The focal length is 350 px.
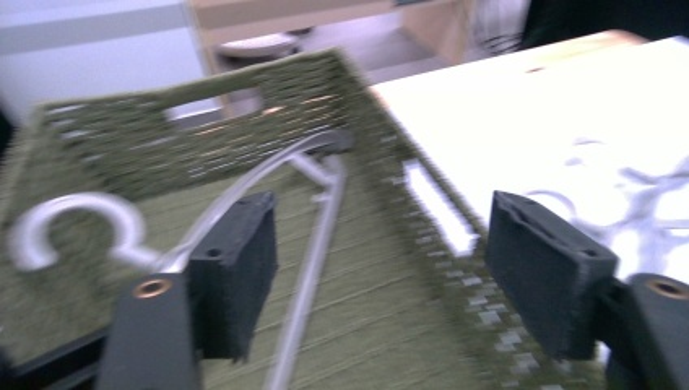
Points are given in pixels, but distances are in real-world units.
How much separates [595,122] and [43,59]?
4.831ft

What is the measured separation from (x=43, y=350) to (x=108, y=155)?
0.580 feet

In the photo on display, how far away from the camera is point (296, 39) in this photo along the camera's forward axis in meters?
2.030

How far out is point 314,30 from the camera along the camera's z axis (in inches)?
83.65

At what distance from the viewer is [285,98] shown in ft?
1.149

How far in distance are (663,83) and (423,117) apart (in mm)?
360

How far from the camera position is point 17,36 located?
1.049 m

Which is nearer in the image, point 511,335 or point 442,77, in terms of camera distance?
point 511,335

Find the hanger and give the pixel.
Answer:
[241, 186]

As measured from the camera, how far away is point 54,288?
22.9cm

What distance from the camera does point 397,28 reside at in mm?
2127

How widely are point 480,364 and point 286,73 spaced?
0.287m

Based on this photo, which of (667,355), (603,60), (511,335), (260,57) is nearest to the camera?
(667,355)

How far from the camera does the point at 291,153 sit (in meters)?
0.361

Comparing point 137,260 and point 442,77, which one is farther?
point 442,77

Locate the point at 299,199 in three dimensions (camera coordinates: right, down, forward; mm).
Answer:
(-45, 4, 352)

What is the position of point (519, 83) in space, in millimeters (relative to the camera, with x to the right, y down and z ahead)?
(253, -162, 509)

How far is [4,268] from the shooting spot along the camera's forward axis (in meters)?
0.192
